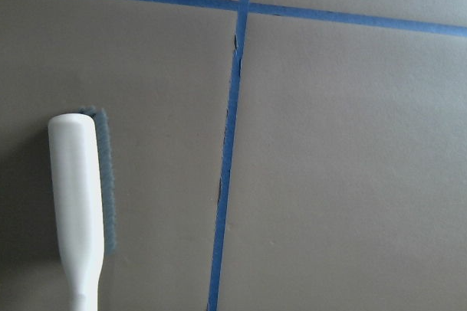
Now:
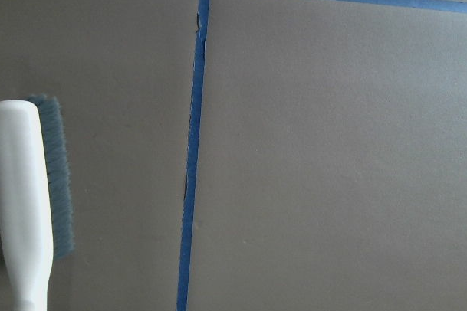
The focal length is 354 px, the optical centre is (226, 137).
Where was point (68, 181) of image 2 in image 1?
[113, 186]
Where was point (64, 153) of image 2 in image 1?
[110, 160]
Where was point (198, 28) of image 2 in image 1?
[235, 48]
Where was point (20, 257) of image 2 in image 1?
[76, 255]
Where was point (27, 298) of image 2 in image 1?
[81, 292]
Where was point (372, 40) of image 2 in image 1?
[393, 62]
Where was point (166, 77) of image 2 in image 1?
[205, 92]
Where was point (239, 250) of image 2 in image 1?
[267, 251]
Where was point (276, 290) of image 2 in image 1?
[300, 288]
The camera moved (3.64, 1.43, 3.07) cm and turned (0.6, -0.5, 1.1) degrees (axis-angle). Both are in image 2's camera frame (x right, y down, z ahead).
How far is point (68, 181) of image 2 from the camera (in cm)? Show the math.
Match in image 1: (113, 186)
Lens distortion: small
Without the rotation = (113, 186) rotated by (-0.6, 0.5, -1.1) degrees = (117, 192)
Disparity in x = 117 − 68 = 49 px
Pixels from centre = 117 − 226 = -109 px
Depth = (focal length × move right − pixels from centre × move ahead) / disparity = (354 × 3.64 − (-109) × 3.07) / 49 = (1288.56 − (-334.63)) / 49 = 1623.19 / 49 = 33.1 cm
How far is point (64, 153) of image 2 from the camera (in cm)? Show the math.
Match in image 1: (110, 160)
Lens distortion: small
Without the rotation = (110, 160) rotated by (-0.6, 0.5, -1.1) degrees = (114, 166)
Disparity in x = 114 − 64 = 50 px
Pixels from centre = 114 − 226 = -112 px
Depth = (focal length × move right − pixels from centre × move ahead) / disparity = (354 × 3.64 − (-112) × 3.07) / 50 = (1288.56 − (-343.84)) / 50 = 1632.4 / 50 = 32.6 cm
